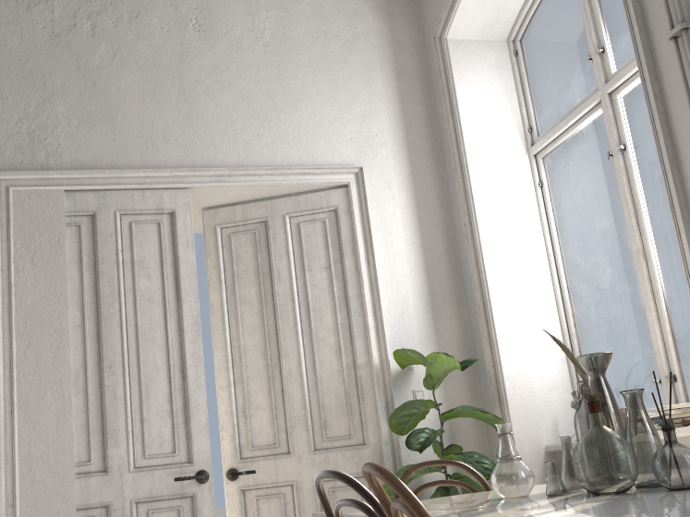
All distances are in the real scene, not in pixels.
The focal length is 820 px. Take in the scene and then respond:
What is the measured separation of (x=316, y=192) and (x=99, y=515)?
98.0 inches

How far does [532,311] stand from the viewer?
5293 millimetres

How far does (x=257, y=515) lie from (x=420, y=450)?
4.06 feet

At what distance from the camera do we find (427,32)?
6024mm

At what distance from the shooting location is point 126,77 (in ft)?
17.7

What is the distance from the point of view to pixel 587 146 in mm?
5048

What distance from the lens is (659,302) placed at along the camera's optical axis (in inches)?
174

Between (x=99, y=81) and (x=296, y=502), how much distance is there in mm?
3007

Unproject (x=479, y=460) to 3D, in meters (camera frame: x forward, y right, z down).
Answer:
(4.72, 0.77, 1.16)

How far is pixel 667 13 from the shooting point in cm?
350

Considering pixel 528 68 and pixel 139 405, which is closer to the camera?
pixel 139 405

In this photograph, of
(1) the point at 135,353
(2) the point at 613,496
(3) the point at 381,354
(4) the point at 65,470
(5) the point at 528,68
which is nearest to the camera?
(2) the point at 613,496

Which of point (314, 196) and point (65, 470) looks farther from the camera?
point (314, 196)

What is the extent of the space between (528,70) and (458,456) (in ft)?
8.79

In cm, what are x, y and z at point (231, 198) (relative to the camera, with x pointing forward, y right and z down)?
(561, -78, -42)

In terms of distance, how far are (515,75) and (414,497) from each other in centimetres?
466

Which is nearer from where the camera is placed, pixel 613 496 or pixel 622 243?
pixel 613 496

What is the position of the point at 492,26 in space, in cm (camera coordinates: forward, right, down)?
(572, 102, -160)

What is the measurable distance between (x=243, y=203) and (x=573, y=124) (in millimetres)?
2239

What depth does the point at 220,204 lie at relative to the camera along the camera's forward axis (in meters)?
5.71

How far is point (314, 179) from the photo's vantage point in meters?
5.54

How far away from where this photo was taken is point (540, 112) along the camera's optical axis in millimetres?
5542

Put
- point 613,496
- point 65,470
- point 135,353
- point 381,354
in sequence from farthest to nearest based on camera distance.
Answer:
point 381,354 > point 135,353 > point 65,470 > point 613,496
